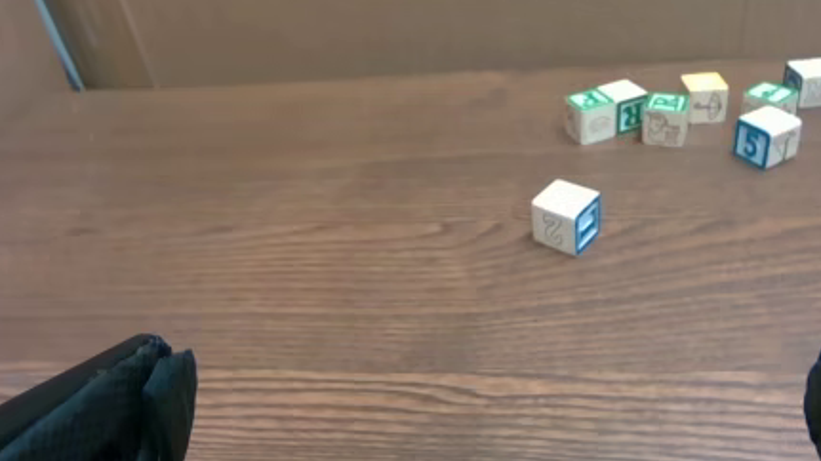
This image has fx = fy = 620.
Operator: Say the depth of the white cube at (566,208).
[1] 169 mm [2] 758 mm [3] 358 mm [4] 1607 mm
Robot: 3
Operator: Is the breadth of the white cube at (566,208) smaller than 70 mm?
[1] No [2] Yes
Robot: 2
